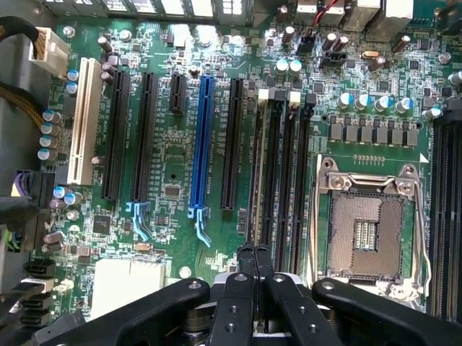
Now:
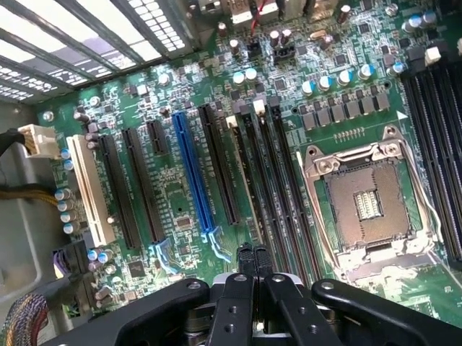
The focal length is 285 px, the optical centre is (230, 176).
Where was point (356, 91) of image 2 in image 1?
[389, 121]
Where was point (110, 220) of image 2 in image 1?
[94, 160]
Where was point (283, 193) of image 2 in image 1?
[286, 195]
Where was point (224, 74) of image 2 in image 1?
[267, 58]
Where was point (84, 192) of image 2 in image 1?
[78, 120]
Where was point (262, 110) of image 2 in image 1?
[296, 103]
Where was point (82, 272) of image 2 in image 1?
[40, 206]
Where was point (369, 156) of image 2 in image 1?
[382, 187]
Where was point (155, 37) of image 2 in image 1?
out of view
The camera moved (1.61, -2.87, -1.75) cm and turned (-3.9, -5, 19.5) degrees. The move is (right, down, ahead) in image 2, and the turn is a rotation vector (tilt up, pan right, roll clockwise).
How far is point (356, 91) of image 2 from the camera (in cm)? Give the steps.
In image 1: (389, 121)
Lens distortion: small
With the camera's turn undone = (389, 121) rotated by (3.9, 5, -19.5) degrees = (393, 39)
Parallax in y = 39 - 91 = -52 px
Pixels from centre = 39 - 176 = -137 px
Depth = (focal length * move down - pixels from centre * move ahead) / parallax = (285 * (-2.87) - (-137) * (-1.75)) / (-52) = (-817.95 - 239.75) / (-52) = -1057.7 / (-52) = 20.3 cm
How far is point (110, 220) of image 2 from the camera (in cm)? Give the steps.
In image 1: (94, 160)
Lens distortion: small
With the camera's turn undone = (94, 160) rotated by (3.9, 5, -19.5) degrees = (122, 182)
Parallax in y = 182 - 220 = -38 px
Pixels from centre = 182 - 176 = 6 px
Depth = (focal length * move down - pixels from centre * move ahead) / parallax = (285 * (-2.87) - 6 * (-1.75)) / (-38) = (-817.95 - (-10.5)) / (-38) = -807.45 / (-38) = 21.2 cm
